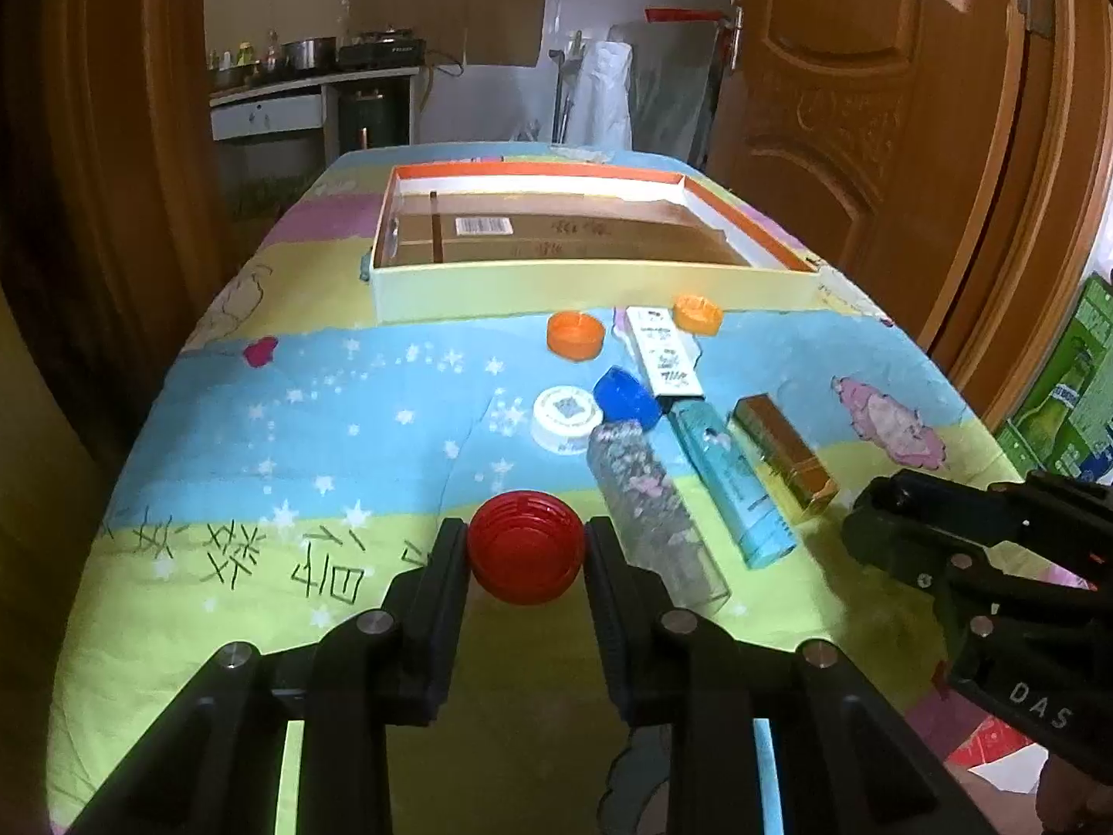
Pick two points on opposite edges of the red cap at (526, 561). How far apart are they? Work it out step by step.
Actual size ≈ 2.9 cm
Edge pixels: (526, 490), (526, 605)
Size in the image = 605 - 490 = 115 px
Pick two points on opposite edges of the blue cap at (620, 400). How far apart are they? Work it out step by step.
Actual size ≈ 2.9 cm
Edge pixels: (600, 380), (648, 428)
Size in the image = √((648 - 600)² + (428 - 380)²) = 68 px
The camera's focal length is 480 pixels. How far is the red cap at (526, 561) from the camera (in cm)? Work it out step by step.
Distance from the camera = focal length × actual size / size in the image = 480 × 2.9 / 115 = 12.1 cm
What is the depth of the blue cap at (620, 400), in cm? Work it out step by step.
Distance from the camera = focal length × actual size / size in the image = 480 × 2.9 / 68 = 20.5 cm
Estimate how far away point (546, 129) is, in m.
1.892
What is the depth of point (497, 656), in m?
0.127
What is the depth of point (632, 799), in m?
0.096
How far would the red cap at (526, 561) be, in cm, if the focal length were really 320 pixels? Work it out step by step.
Distance from the camera = focal length × actual size / size in the image = 320 × 2.9 / 115 = 8.1 cm
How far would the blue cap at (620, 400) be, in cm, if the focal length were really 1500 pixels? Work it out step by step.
Distance from the camera = focal length × actual size / size in the image = 1500 × 2.9 / 68 = 64.0 cm
